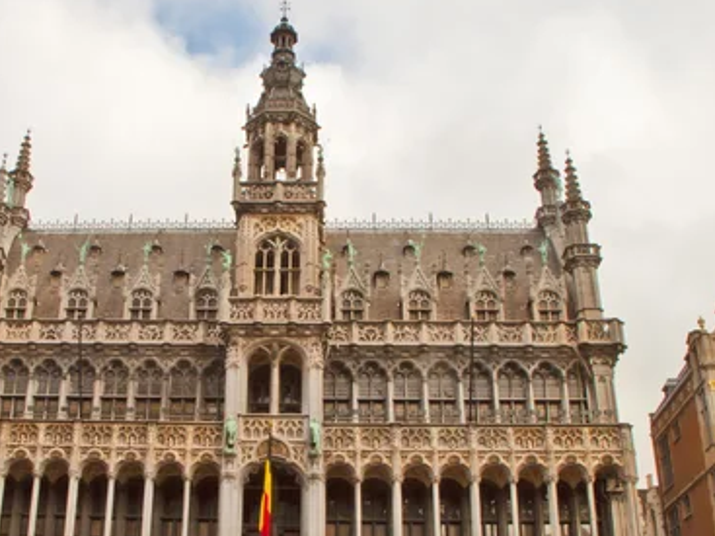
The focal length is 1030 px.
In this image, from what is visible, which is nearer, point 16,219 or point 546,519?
point 546,519

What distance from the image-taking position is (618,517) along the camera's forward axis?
150 ft

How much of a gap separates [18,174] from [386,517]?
27498 mm

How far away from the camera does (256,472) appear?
44.9 m

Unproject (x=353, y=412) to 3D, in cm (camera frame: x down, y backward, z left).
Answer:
(668, -4759, 19)

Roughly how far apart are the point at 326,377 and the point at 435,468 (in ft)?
24.2

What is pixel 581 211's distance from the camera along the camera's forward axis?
52455 millimetres

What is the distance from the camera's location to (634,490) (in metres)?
45.0

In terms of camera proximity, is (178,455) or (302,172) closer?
(178,455)

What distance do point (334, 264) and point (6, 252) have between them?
17.4 m

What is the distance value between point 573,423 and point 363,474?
9591mm

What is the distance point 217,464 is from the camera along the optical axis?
145ft

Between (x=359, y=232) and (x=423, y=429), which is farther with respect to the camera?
(x=359, y=232)

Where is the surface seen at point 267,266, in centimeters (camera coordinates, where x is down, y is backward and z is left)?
(-9, -4885, 428)

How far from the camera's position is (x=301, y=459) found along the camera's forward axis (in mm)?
44228

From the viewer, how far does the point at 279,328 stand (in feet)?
152

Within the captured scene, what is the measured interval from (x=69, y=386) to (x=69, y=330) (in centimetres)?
274

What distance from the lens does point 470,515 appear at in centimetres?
4541

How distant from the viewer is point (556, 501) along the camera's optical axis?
44792 mm

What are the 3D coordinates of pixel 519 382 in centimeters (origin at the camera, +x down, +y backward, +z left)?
(546, -4932, -763)

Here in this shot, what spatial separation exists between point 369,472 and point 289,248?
11.3m
